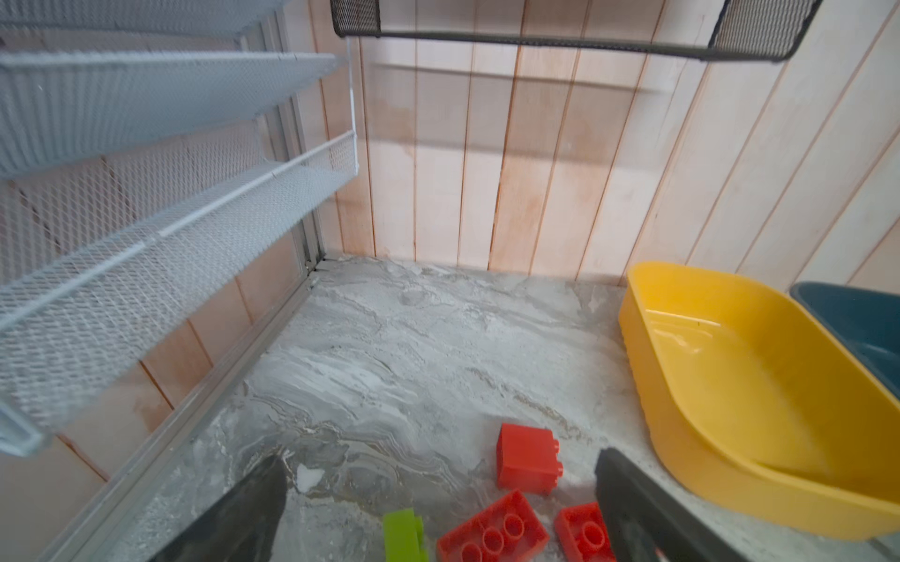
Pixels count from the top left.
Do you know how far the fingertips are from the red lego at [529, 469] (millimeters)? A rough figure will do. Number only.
155
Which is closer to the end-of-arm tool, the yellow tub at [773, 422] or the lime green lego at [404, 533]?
lime green lego
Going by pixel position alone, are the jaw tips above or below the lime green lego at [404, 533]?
above
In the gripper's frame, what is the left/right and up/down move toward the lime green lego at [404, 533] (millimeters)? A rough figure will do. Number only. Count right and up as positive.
(-22, -118)
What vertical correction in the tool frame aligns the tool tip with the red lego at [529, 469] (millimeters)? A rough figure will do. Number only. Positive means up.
-118
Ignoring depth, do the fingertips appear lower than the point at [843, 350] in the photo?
yes
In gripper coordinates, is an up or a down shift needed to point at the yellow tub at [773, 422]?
down
